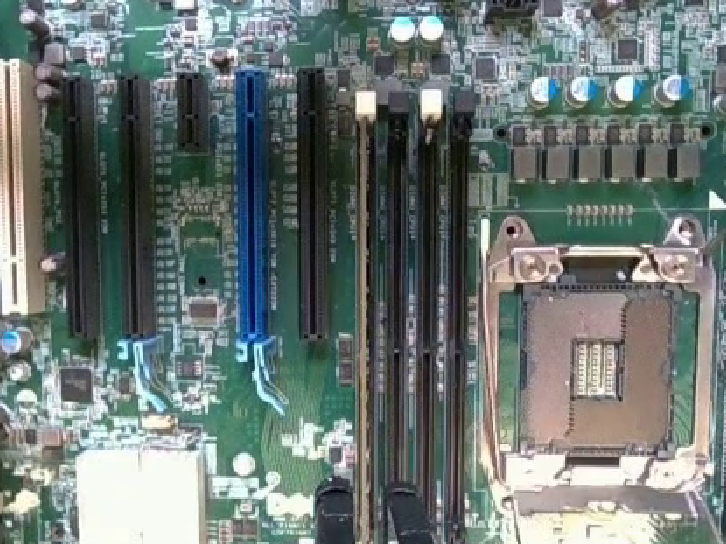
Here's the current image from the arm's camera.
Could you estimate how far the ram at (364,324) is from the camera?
Somewhere near 23.6 centimetres.
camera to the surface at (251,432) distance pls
24.0 centimetres.
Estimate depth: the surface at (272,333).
Approximately 23.9 centimetres.
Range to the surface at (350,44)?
23.7 centimetres, roughly.
